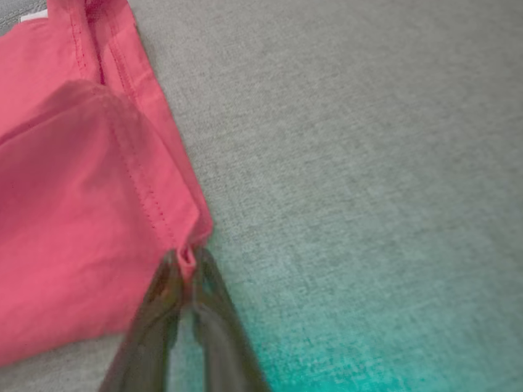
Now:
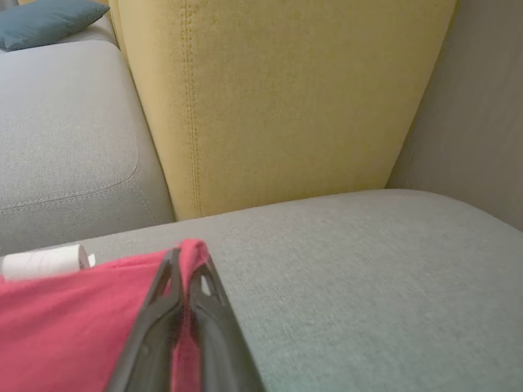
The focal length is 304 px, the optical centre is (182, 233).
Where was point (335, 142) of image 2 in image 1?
out of view
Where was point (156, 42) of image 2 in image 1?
out of view
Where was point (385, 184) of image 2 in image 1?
out of view
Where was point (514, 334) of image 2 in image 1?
out of view
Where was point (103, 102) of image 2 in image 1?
out of view
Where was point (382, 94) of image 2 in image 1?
out of view
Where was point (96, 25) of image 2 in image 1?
out of view
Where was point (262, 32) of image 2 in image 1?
out of view
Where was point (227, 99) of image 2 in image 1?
out of view
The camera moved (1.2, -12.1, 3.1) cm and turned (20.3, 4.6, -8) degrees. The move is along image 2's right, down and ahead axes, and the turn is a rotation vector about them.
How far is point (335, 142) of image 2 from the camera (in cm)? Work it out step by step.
Same point in image 1: out of view, so can't triangulate
Depth: about 34.6 cm
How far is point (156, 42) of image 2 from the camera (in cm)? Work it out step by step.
Same point in image 1: out of view, so can't triangulate
Depth: about 30.6 cm
